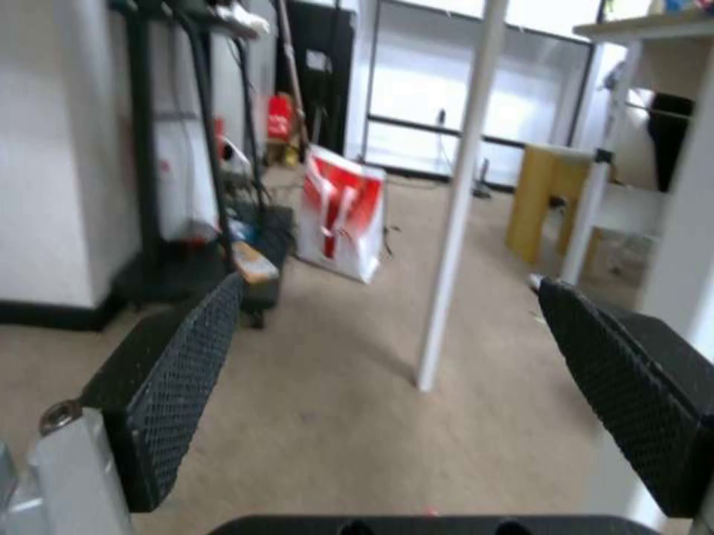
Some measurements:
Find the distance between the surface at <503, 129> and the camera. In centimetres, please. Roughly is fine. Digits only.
297
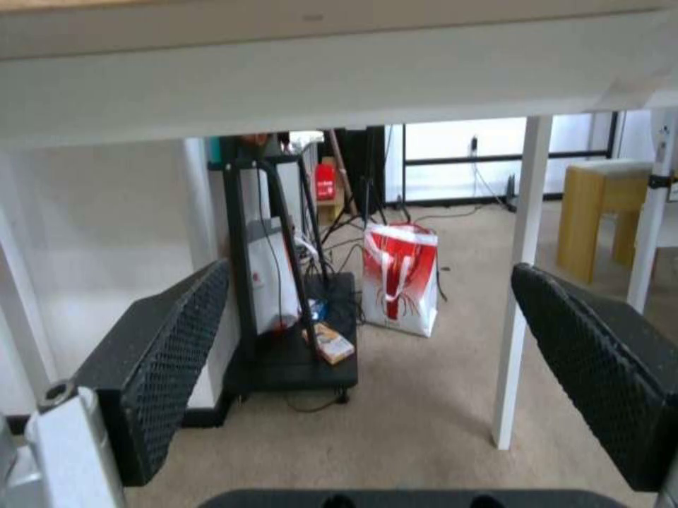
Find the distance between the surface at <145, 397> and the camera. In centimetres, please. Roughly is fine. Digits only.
7
